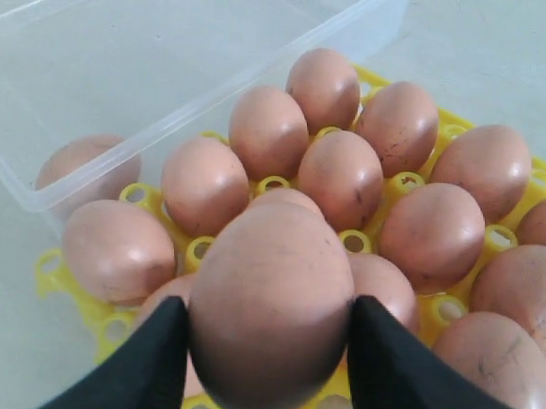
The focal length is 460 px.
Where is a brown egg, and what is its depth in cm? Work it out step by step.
Location: (431, 235)
Edges: (399, 199), (470, 270)
Apparent size = √((470 − 399)² + (270 − 199)²) = 100 px
Physical size ≈ 4.3 cm
Depth = focal length × physical size / apparent size = 460 × 4.3 / 100 = 19.8 cm
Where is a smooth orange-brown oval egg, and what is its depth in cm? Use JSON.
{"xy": [486, 160], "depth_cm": 22.4}
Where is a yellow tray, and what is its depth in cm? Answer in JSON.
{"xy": [101, 317], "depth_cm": 20.0}
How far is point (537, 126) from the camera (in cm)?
33.9
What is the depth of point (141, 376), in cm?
8.1
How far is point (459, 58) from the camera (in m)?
0.386
